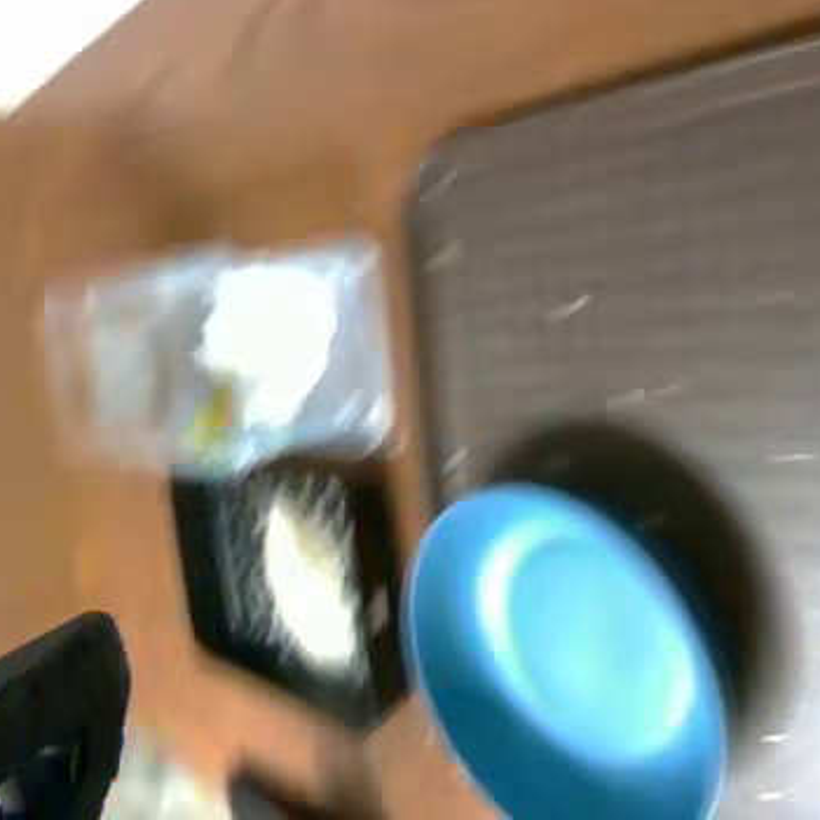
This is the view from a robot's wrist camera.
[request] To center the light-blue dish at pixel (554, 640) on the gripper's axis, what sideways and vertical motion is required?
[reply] right by 3.7 cm; down by 24.7 cm
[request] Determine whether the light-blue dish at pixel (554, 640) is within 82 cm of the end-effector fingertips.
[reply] yep
